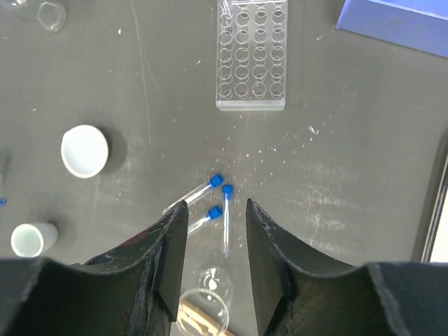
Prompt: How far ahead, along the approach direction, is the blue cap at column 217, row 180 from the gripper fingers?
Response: around 124 mm

